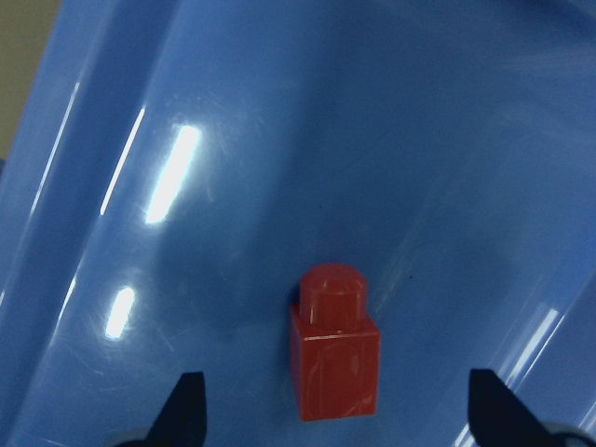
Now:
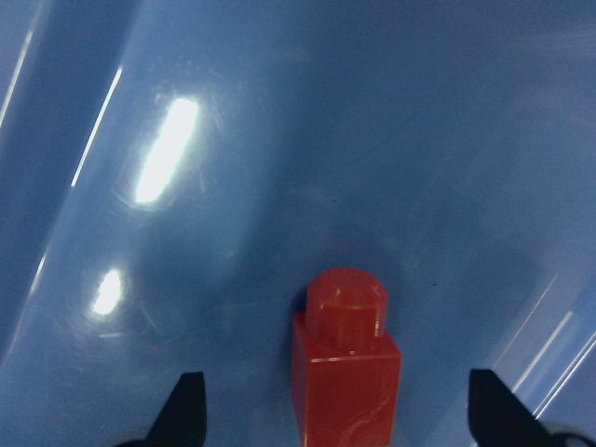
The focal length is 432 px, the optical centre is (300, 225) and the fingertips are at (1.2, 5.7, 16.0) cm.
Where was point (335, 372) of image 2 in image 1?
[325, 348]
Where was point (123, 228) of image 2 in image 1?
[145, 235]
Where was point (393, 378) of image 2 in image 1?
[374, 353]
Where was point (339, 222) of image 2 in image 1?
[326, 225]
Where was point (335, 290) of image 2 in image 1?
[323, 281]
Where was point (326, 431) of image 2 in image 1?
[319, 400]
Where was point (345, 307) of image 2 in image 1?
[331, 294]
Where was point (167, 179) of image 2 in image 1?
[180, 193]
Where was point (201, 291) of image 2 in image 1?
[211, 287]
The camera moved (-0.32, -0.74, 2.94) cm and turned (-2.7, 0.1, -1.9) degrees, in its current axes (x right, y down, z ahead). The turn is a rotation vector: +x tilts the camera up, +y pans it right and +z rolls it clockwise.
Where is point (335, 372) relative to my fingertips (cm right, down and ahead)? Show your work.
Match in image 1: (325, 348)
Lens distortion: small
With the camera's turn undone = (325, 348) rotated by (2.7, -0.1, 1.9) degrees = (320, 327)
Disparity in y = 327 - 372 = -45 px
Pixels from centre = 327 - 225 = 102 px
Depth = (focal length * move down - pixels from centre * move ahead) / disparity = (432 * (-0.74) - 102 * 2.94) / (-45) = (-319.68 - 299.88) / (-45) = -619.56 / (-45) = 13.8 cm
Right of the camera = (x - centre x) * depth / focal length = (335 - 300) * 13.8 / 432 = 1.1 cm
Down from the camera = (y - centre y) * depth / focal length = (372 - 225) * 13.8 / 432 = 4.7 cm
Offset = (right, down, depth) - fingertips = (1.1, 4.7, 13.8) - (1.2, 5.7, 16.0) = (-0.1, -1.0, -2.2) cm
Between the fingers? maybe
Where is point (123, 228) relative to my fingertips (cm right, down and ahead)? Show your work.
Match in image 1: (145, 235)
Lens distortion: small
With the camera's turn undone = (145, 235) rotated by (2.7, -0.1, 1.9) degrees = (144, 209)
Disparity in x = 144 - 123 = 21 px
Pixels from centre = 144 - 300 = -156 px
Depth = (focal length * move right - pixels from centre * move ahead) / disparity = (432 * (-0.32) - (-156) * 2.94) / 21 = (-138.24 - (-458.64)) / 21 = 320.4 / 21 = 15.3 cm
Right of the camera = (x - centre x) * depth / focal length = (123 - 300) * 15.3 / 432 = -6.3 cm
Down from the camera = (y - centre y) * depth / focal length = (228 - 225) * 15.3 / 432 = 0.1 cm
Offset = (right, down, depth) - fingertips = (-6.3, 0.1, 15.3) - (1.2, 5.7, 16.0) = (-7.5, -5.6, -0.7) cm
Between the fingers? no
